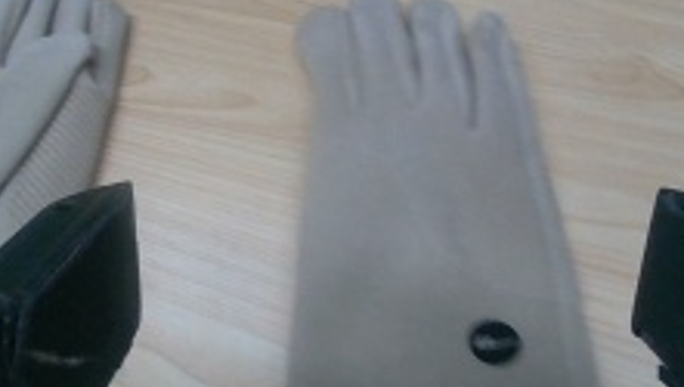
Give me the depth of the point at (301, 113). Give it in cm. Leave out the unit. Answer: 27.2
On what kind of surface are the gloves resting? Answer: The gloves are resting on a light-coloured surface with a wood-grain pattern.
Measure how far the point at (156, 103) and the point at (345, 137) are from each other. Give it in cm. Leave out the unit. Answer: 8.9
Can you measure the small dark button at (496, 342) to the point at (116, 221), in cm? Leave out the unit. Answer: 13.5
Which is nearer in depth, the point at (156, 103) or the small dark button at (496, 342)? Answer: small dark button at (496, 342)
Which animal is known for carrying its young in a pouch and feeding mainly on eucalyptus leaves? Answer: The koala carries its young in a pouch and feeds mainly on eucalyptus leaves.
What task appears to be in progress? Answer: Possibly picking up or handling a glove
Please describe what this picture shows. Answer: A pair of greyish-beige gloves lies on a light wood-grain surface, with the dark jaws of a gripper visible at the left and right edges.
